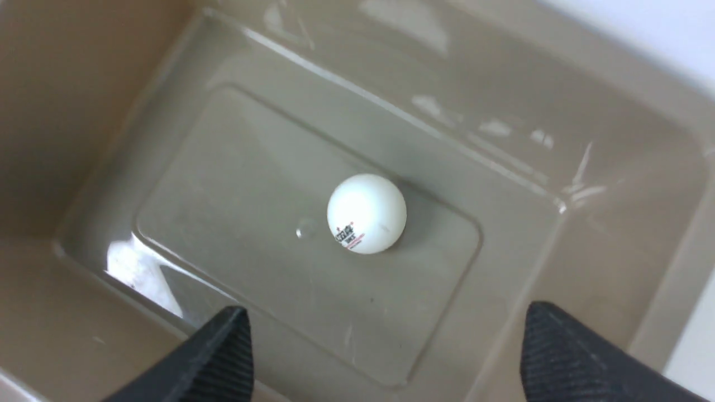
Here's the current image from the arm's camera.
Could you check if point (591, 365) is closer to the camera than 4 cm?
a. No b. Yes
a
